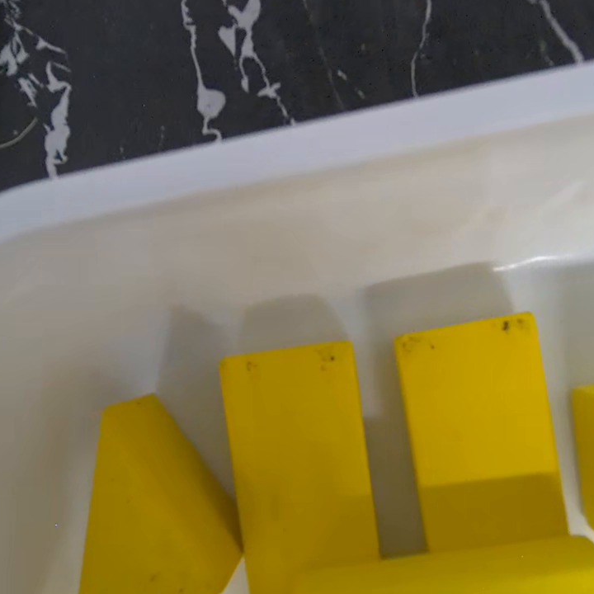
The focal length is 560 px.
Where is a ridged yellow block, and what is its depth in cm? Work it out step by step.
Pixel: (291, 392)
Endpoints: (239, 502), (369, 485)
Span in pixels = sqrt((369 - 239)^2 + (502 - 485)^2) = 131 px
Real span ≈ 2.8 cm
Distance = focal length * real span / span in pixels = 560 * 2.8 / 131 = 12.0 cm
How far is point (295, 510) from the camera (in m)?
0.118
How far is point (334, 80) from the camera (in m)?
0.133
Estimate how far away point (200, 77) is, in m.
0.136
